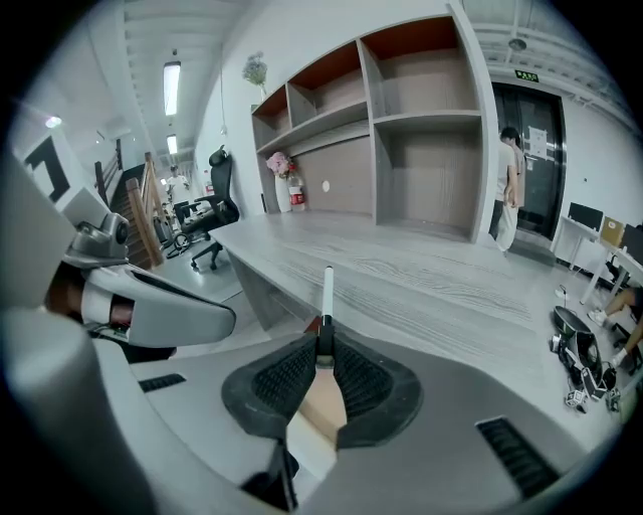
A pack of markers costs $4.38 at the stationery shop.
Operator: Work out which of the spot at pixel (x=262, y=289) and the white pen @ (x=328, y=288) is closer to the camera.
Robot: The white pen @ (x=328, y=288) is closer.
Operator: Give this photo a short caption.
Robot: Gripper at a desk with shelves
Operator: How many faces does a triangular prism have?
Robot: Five faces
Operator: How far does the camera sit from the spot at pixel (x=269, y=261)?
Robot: About 0.270 metres from the camera.
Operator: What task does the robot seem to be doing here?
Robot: The gripper seems to be holding a thin white, pen-like object upright over a desk.
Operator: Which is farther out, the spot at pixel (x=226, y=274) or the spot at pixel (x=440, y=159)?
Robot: Farther: the spot at pixel (x=226, y=274)
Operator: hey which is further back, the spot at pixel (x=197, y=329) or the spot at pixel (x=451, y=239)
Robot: My answer is the spot at pixel (x=451, y=239).
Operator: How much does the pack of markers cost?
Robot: $4.38
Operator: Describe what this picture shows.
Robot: A wide-angle view from a gripper holding a thin white object near a pale wooden desk with empty shelves, in a white room with office chairs and people in the background.
